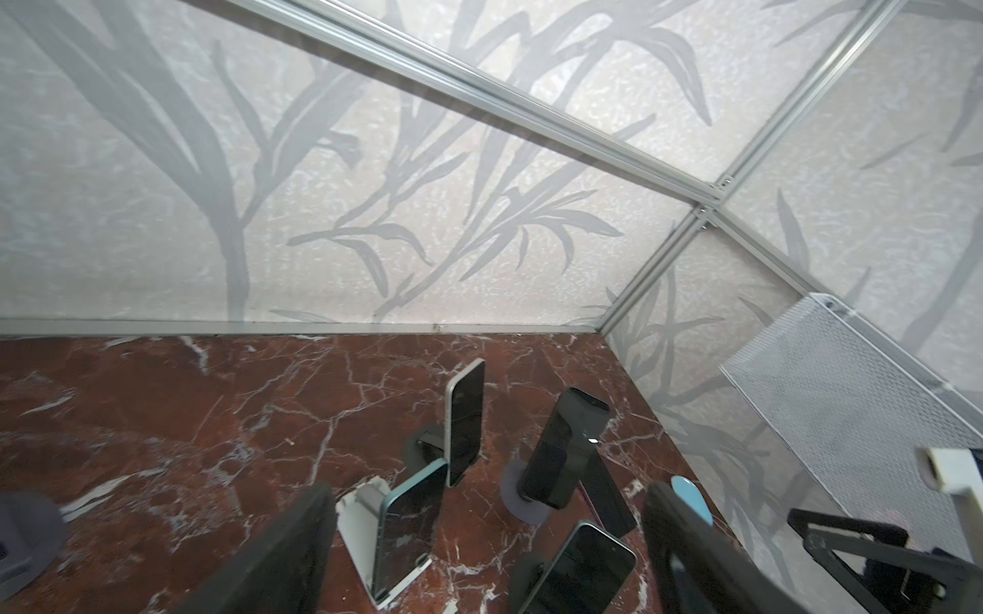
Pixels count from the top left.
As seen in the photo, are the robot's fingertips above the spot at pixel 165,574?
Yes.
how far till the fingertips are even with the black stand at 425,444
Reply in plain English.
The gripper's remaining advance to be level with the black stand at 425,444 is 11.0 inches.
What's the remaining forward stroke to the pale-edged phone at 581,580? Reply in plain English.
The gripper's remaining advance to be level with the pale-edged phone at 581,580 is 5.3 inches.
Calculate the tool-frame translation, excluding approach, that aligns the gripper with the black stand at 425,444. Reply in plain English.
The alignment correction needed for the black stand at 425,444 in the gripper's own frame is 3.5 inches left and 11.3 inches down.
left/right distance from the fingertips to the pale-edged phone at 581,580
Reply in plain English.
The off-center distance of the pale-edged phone at 581,580 from the gripper centerline is 3.8 inches right.
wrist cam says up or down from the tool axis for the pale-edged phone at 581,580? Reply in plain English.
In this camera frame, the fingers aim at the pale-edged phone at 581,580 once they move down.
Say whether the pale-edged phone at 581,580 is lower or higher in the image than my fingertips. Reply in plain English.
In the image, the pale-edged phone at 581,580 appears lower than the fingertips.
